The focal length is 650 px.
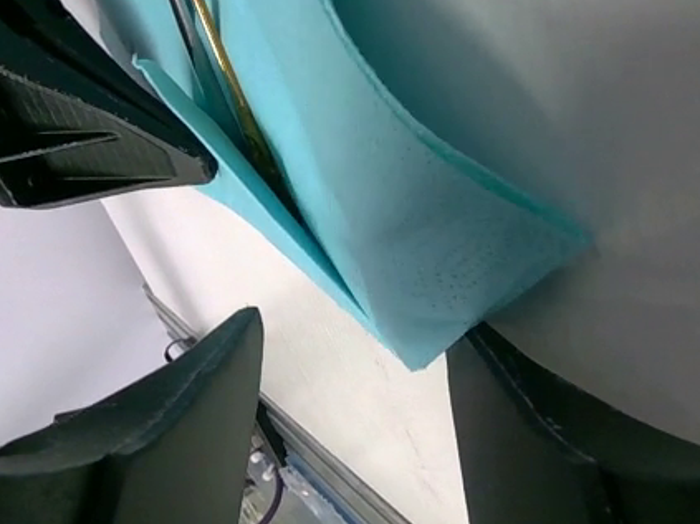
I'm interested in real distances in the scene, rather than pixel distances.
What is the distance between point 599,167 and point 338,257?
0.288 ft

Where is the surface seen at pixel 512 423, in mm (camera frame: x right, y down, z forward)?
(23, 23, 90)

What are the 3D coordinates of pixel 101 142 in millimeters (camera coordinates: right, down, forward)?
(-92, -44, 238)

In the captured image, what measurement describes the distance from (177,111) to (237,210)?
0.152ft

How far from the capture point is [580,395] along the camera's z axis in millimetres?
95

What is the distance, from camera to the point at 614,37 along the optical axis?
7.9cm

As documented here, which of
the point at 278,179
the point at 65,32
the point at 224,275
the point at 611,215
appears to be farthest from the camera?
the point at 224,275

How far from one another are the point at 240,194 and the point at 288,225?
4.5 cm

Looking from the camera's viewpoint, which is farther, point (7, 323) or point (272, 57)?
point (7, 323)

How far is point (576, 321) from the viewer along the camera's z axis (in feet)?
0.384

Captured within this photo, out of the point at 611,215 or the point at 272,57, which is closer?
the point at 611,215

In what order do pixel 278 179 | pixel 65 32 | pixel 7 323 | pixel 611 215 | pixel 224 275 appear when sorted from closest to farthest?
pixel 611 215, pixel 278 179, pixel 65 32, pixel 224 275, pixel 7 323

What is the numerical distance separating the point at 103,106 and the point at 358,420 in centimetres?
16.3

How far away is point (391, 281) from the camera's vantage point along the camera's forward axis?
0.154 metres

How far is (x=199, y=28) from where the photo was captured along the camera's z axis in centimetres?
19.1

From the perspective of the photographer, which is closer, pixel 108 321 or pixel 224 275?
pixel 224 275

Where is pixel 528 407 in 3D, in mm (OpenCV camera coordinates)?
(25, 20, 90)

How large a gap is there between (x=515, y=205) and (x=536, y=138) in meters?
0.014

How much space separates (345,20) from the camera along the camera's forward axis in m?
0.129

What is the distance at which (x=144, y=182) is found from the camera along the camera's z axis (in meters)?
0.247

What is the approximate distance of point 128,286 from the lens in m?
0.818

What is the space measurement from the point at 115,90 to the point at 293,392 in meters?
0.195

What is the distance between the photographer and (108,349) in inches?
32.21
